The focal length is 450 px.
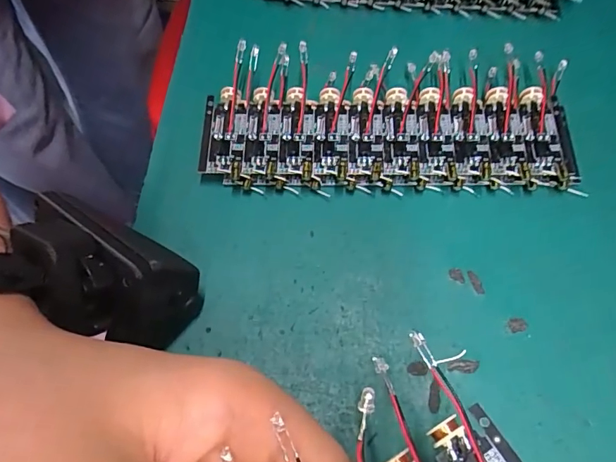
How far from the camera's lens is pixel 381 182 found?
199 millimetres

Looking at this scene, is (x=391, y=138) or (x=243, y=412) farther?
(x=391, y=138)

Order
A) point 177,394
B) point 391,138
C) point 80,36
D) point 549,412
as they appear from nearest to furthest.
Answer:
point 177,394, point 549,412, point 391,138, point 80,36

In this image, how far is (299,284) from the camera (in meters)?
0.186

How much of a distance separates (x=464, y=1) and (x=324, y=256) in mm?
172

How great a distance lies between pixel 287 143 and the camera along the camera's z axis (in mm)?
204

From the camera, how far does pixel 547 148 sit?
0.201 m

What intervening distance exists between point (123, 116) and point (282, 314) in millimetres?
674

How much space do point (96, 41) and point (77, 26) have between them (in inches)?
1.20

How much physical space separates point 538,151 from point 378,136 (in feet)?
0.233

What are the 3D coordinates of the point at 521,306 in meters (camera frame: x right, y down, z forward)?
(0.086, 0.031, 0.181)

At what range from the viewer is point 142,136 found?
782mm

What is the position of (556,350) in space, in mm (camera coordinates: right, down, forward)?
(96, 46, 173)

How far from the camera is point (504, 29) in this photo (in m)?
0.256

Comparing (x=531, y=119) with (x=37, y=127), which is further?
(x=37, y=127)

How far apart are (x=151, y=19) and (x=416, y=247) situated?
62.1 centimetres

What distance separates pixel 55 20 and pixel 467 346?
0.651 m

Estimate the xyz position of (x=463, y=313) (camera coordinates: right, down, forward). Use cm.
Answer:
(6.2, 3.3, 18.0)

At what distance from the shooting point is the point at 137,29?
63.1cm

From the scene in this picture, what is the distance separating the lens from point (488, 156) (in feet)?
0.657

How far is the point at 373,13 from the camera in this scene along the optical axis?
25.8 centimetres

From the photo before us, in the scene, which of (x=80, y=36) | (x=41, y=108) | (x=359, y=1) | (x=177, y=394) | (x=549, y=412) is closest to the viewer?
(x=177, y=394)
